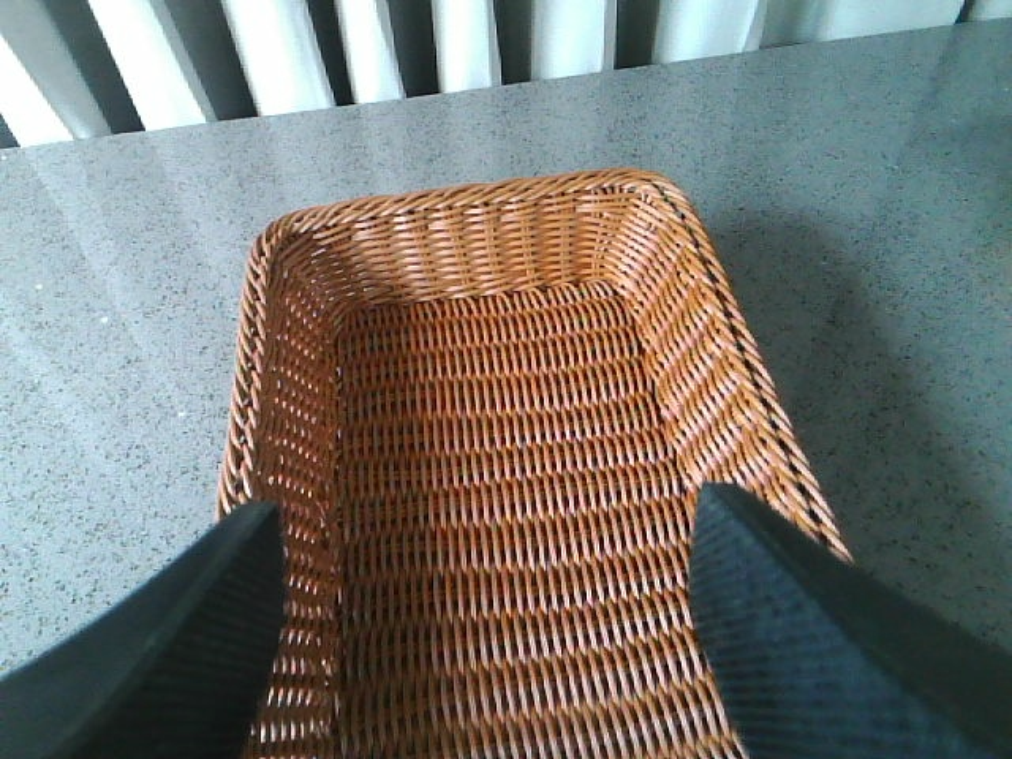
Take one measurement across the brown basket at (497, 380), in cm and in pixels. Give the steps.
Physical size ~ 24.4 cm
Edge pixels: (225, 464), (805, 464)
Size in the image = 805 - 225 = 580 px
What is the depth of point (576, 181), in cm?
44.7
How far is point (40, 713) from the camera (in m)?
0.065
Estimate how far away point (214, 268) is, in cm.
51.2
